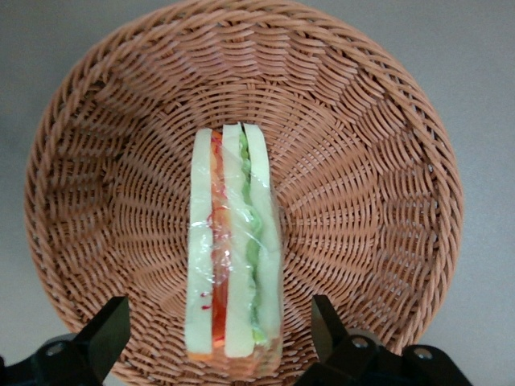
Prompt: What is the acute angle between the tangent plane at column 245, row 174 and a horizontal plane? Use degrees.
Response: 52

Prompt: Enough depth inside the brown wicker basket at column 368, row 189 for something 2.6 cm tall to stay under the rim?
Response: Yes.

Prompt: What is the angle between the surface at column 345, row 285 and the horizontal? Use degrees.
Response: 4

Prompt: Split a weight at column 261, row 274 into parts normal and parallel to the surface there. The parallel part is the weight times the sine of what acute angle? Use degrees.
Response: 30

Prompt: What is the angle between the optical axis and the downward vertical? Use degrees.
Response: 13

